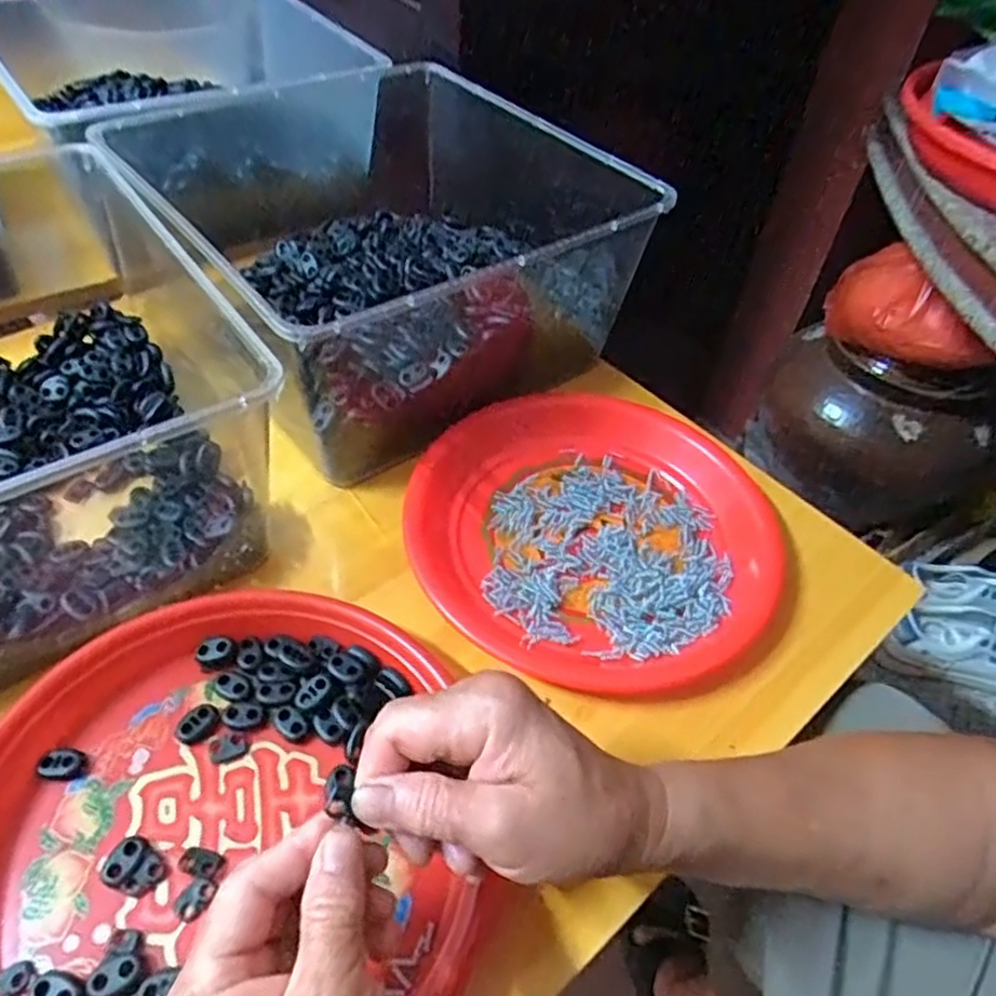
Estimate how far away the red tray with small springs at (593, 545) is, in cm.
46.7
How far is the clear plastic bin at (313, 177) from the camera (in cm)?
57.0
